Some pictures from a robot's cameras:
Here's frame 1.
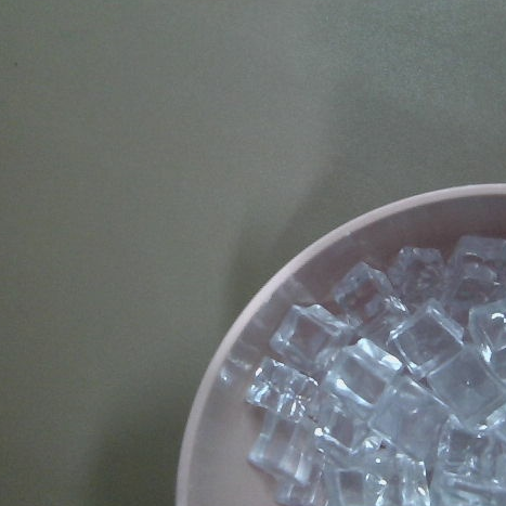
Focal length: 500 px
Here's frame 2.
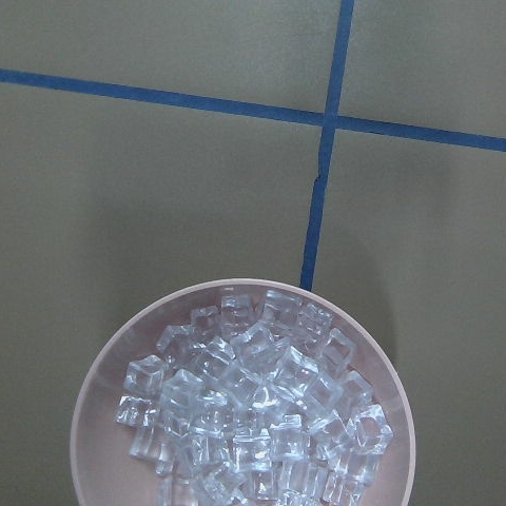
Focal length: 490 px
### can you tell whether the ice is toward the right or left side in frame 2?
left

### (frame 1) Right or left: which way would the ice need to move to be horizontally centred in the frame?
left

